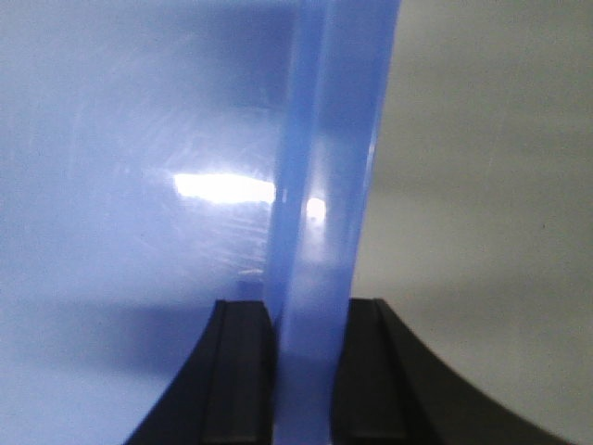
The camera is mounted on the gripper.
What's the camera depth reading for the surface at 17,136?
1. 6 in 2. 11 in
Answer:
1
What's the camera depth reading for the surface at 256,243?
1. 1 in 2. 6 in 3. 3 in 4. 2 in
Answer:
2
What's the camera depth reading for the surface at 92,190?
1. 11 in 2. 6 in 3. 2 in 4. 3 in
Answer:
2
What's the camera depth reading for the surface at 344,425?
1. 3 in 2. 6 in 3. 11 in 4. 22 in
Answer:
1
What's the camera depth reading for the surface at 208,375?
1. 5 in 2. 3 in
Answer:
2
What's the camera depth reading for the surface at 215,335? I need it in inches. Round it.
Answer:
4 in
